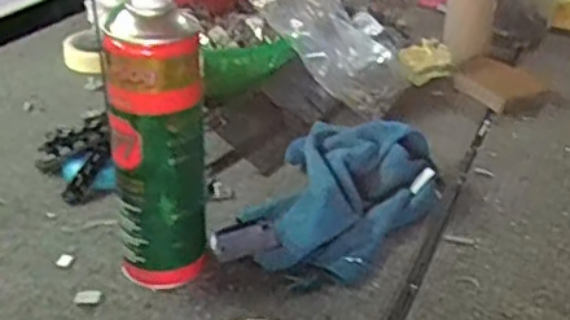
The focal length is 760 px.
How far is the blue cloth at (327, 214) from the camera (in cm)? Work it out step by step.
Endpoints: (266, 270), (411, 126)
True span ≈ 17.5 cm
Span in pixels = √((411 − 266)² + (270 − 126)²) = 204 px
Distance = focal length × true span / span in pixels = 760 × 17.5 / 204 = 65.2 cm
